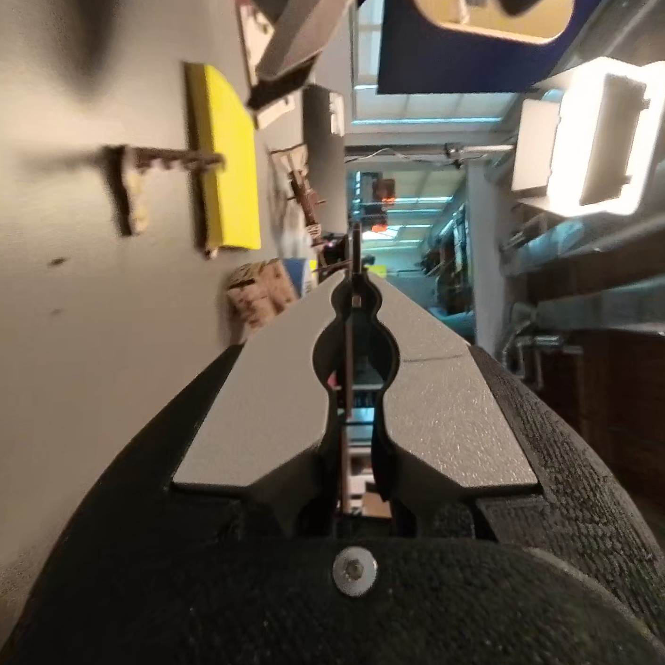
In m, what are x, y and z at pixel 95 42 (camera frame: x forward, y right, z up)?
(0.102, -0.064, 0.079)

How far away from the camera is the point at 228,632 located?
48 millimetres

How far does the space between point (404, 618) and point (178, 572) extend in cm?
3.0

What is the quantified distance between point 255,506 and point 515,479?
0.044m

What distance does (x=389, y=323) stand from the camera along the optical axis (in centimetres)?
10.3

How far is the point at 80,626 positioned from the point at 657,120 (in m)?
0.737

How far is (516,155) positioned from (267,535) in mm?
913

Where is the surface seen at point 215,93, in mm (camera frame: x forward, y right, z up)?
(166, -51, 107)

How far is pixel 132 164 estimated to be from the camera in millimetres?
111

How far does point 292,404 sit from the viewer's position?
8.2 cm

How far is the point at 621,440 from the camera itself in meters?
3.673

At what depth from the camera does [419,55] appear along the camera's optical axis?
71.83 inches

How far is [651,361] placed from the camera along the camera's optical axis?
3.215 m

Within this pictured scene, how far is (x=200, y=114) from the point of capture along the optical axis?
0.162 m

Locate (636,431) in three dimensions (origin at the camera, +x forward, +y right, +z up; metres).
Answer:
(3.465, 2.891, -0.922)

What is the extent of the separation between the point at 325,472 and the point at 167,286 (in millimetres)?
100

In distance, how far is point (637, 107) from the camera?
0.487m

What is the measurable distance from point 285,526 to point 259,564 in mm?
22
